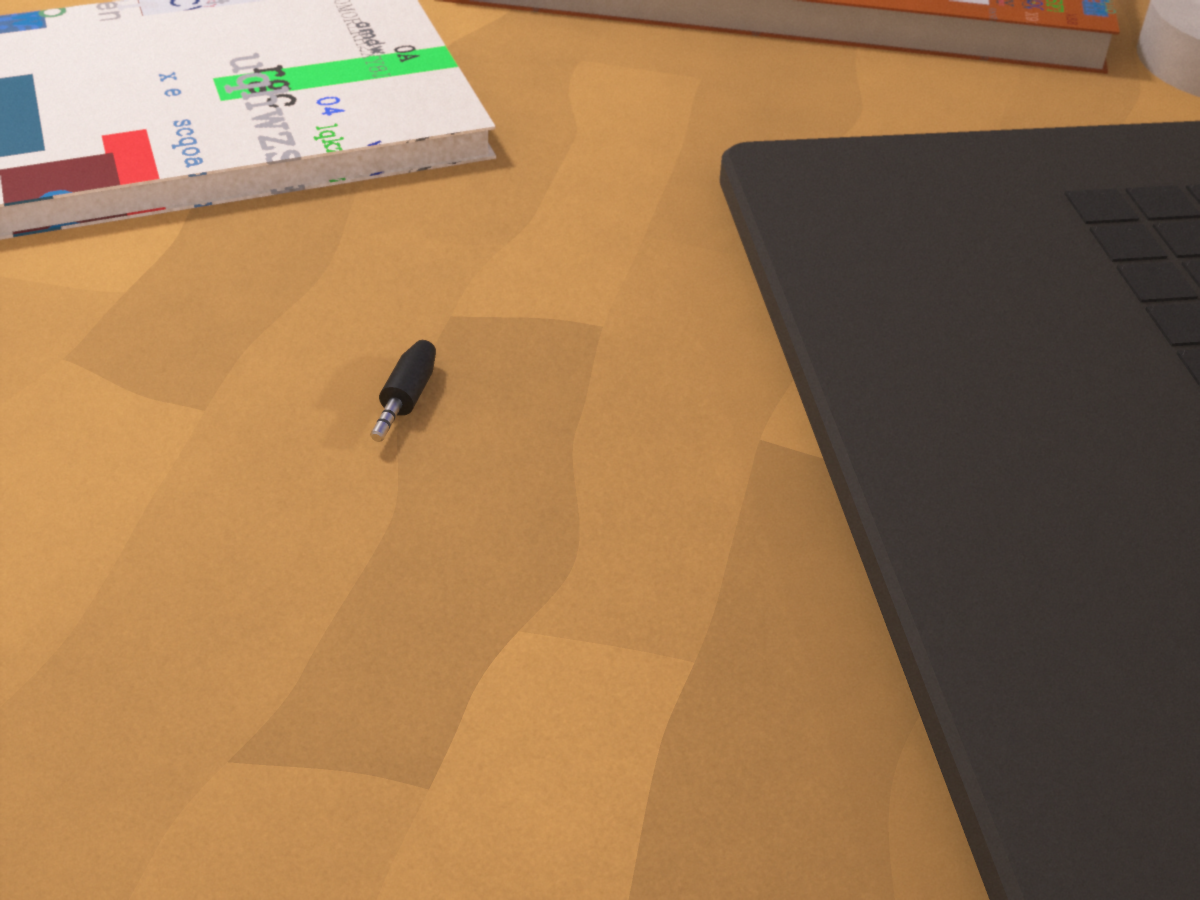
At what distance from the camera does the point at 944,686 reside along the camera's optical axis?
0.283 metres

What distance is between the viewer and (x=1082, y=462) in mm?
333

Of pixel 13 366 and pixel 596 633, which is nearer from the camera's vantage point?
pixel 596 633

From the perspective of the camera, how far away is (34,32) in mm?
479

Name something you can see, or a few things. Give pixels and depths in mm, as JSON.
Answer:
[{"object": "plug", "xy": [404, 385], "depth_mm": 352}]

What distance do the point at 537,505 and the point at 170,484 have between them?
8.6 centimetres

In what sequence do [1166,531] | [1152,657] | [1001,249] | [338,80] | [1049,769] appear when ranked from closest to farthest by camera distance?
[1049,769] < [1152,657] < [1166,531] < [1001,249] < [338,80]

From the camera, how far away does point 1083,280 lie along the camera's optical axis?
38.8 cm

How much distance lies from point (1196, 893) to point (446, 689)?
5.72 inches

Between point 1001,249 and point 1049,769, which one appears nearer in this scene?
point 1049,769

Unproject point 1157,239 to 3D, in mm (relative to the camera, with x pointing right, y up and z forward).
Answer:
(157, 59, 404)

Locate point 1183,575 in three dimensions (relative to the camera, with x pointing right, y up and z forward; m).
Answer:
(0.125, -0.027, 0.307)

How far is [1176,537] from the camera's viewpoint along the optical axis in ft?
1.035

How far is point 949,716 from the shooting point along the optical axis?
0.278m

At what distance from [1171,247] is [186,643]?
11.14 inches

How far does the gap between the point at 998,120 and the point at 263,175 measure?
0.240m

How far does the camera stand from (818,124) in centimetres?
47.1

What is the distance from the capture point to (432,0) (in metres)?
0.531
